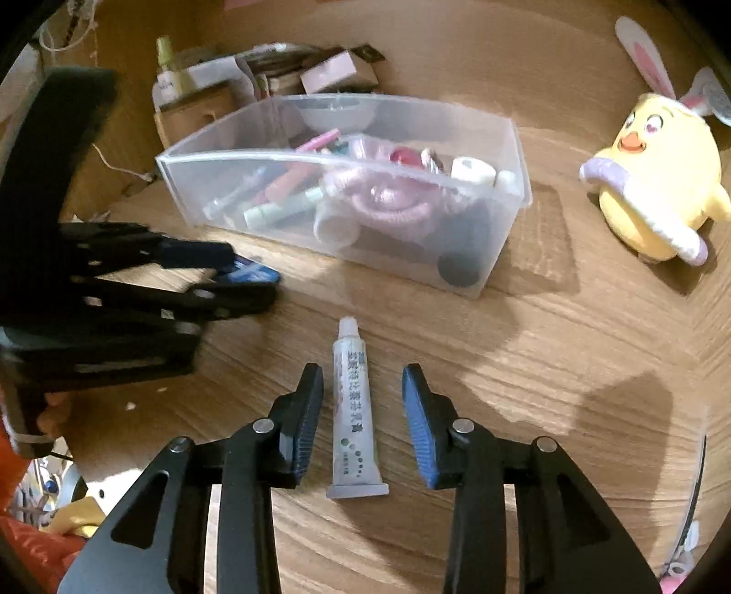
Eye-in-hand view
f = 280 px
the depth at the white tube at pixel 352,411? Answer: Depth: 11.2 centimetres.
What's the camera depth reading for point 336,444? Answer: Close to 10.5 centimetres.
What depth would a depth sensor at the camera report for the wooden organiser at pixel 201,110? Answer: It's roughly 21.4 centimetres from the lens.
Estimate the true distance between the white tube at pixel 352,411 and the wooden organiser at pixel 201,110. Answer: I get 31.9 centimetres.
